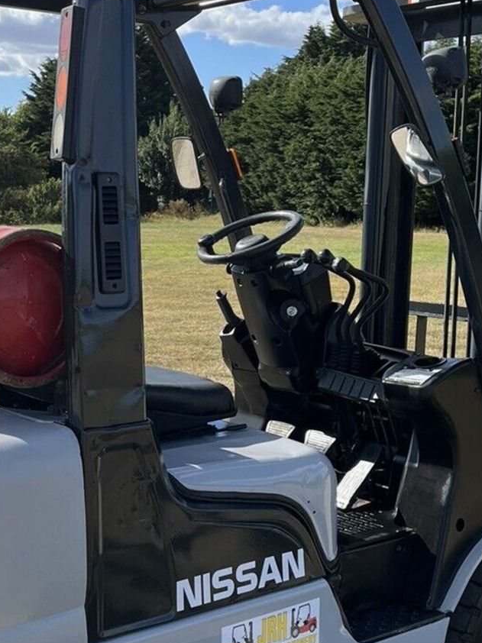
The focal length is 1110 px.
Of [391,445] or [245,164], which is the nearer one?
[391,445]

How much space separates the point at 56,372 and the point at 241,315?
5.69 ft

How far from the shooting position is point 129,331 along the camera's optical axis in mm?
2505

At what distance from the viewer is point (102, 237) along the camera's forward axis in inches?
97.2

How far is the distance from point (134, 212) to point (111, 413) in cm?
46

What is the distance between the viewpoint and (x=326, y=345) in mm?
3777

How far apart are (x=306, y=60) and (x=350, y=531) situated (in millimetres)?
41881

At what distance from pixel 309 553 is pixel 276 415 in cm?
100

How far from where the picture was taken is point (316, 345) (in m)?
3.80

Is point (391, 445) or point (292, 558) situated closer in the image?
point (292, 558)

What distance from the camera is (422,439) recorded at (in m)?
3.52

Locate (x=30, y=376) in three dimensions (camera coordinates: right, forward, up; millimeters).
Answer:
(-489, 2535, -126)

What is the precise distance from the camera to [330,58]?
34543mm

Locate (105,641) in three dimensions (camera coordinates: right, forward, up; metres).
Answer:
(-0.32, 2.56, -0.75)

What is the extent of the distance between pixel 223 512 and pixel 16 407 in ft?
2.09

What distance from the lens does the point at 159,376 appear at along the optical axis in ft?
10.6

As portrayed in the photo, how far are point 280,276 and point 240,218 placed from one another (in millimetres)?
379

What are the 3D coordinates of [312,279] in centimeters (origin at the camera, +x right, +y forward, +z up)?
(24, 370, 14)

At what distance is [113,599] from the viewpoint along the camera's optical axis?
256 cm

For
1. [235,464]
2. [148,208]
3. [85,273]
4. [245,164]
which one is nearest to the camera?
[85,273]

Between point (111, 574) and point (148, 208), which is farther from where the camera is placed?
point (148, 208)

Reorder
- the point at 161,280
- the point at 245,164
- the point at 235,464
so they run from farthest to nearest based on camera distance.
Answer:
the point at 245,164, the point at 161,280, the point at 235,464

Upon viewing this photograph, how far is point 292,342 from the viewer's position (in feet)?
12.3
